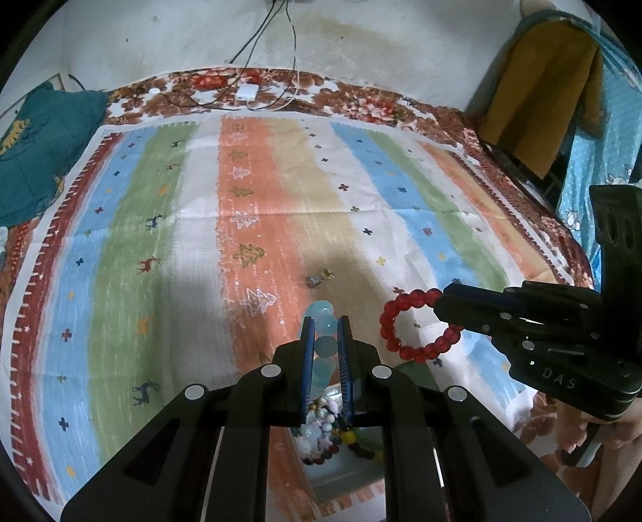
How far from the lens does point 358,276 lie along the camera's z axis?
0.339 meters

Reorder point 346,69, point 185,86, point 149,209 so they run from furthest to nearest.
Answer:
point 346,69
point 185,86
point 149,209

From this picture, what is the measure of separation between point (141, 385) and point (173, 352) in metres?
0.055

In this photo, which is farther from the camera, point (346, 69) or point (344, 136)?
point (346, 69)

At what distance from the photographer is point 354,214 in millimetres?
418

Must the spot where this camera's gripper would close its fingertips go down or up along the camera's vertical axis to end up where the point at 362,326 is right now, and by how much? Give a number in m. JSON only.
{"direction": "down", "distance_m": 0.040}

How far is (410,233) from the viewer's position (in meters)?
0.426

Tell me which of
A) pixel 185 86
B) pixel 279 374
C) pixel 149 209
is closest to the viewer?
pixel 279 374

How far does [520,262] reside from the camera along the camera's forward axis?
50.2 cm

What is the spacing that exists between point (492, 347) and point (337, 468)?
292 mm

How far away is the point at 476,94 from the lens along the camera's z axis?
3.161ft

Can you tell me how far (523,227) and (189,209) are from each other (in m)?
0.945

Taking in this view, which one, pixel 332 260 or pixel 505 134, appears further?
pixel 505 134

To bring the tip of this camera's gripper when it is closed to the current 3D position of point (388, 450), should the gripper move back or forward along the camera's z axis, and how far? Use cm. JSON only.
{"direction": "back", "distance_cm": 8.2}

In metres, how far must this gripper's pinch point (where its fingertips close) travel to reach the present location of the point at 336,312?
0.167

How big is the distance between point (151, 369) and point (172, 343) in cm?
3.8

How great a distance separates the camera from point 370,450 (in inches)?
7.75

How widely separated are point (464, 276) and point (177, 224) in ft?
1.588

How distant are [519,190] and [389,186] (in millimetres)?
824

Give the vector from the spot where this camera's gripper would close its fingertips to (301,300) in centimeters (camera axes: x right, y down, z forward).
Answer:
(-2.8, 0.8, 16.3)

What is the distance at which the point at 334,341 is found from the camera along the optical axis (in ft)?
0.377

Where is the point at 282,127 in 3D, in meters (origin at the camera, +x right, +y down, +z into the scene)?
(-0.113, -0.362, 0.566)

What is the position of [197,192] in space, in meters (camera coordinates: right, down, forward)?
(-0.213, -0.121, 0.358)

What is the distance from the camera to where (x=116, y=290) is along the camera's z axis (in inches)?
8.85

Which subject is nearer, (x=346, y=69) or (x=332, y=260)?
(x=332, y=260)

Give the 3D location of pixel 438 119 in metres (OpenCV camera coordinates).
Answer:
(0.533, -0.686, 0.924)

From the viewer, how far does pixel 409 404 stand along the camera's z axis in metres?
0.061
